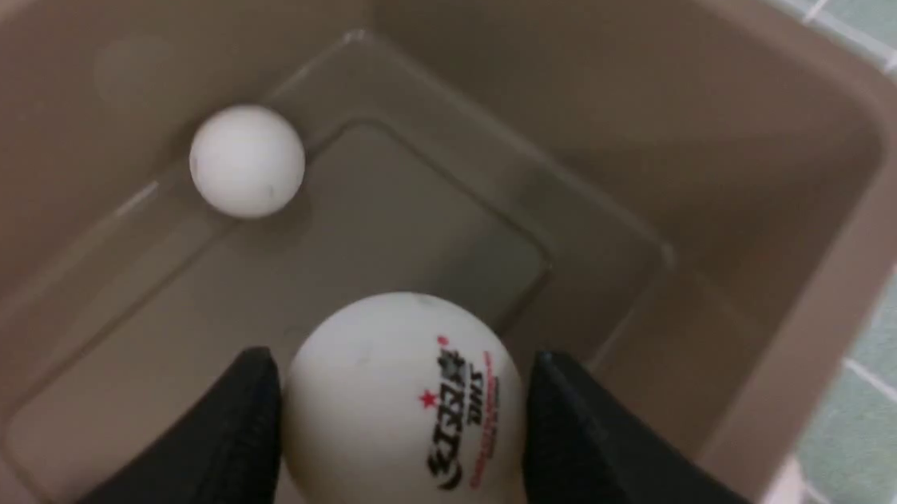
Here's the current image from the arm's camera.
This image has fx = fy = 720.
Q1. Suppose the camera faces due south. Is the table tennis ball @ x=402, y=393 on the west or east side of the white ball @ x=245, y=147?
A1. West

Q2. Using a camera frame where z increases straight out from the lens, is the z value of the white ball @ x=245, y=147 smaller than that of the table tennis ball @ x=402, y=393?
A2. No

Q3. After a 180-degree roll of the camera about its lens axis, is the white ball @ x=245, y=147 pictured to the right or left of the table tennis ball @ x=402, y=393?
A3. Right

